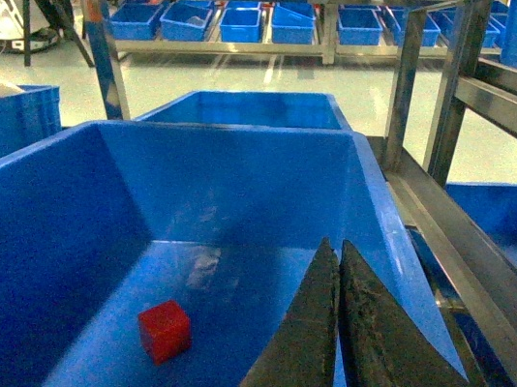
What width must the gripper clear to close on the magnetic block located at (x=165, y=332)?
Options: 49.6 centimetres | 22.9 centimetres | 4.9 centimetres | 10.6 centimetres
4.9 centimetres
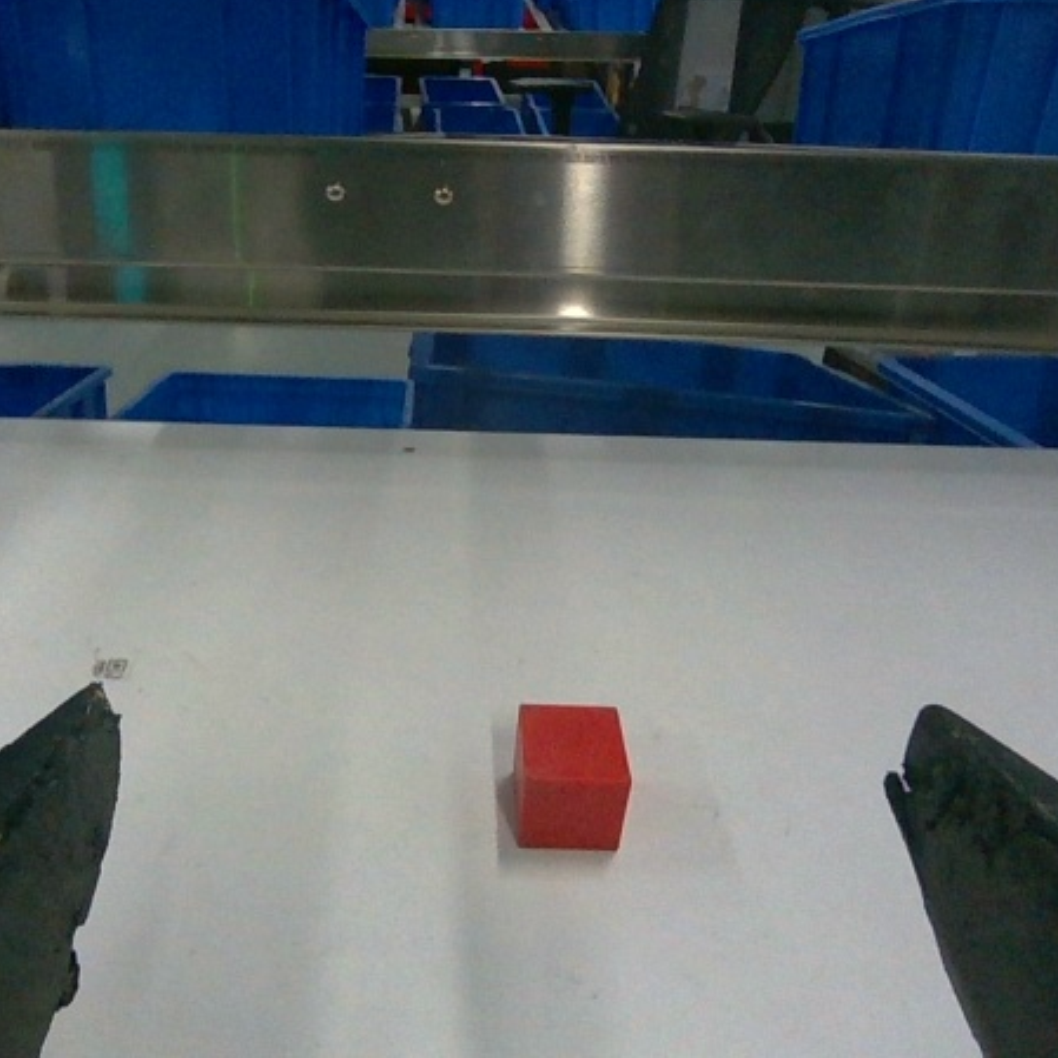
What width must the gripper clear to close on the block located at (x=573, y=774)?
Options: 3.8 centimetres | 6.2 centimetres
3.8 centimetres
